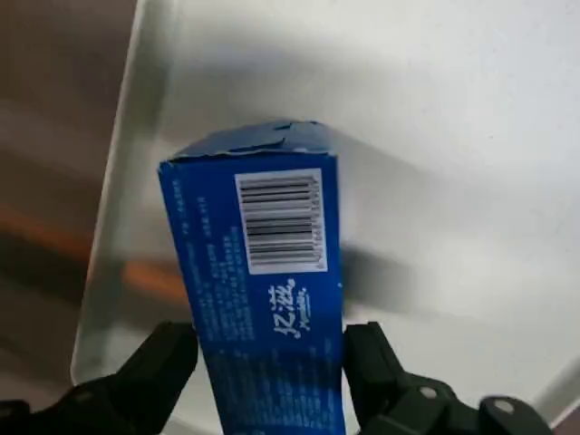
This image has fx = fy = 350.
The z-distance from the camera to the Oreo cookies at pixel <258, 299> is 4.7 inches.
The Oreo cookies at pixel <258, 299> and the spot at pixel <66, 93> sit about 5.2 inches from each other.
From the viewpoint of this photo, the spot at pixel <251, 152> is 4.0 inches away.
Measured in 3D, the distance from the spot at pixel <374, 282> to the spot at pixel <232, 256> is 3.7 inches.
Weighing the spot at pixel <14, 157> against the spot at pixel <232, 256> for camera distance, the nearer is the spot at pixel <232, 256>.
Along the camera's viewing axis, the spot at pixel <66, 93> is 6.3 inches out.
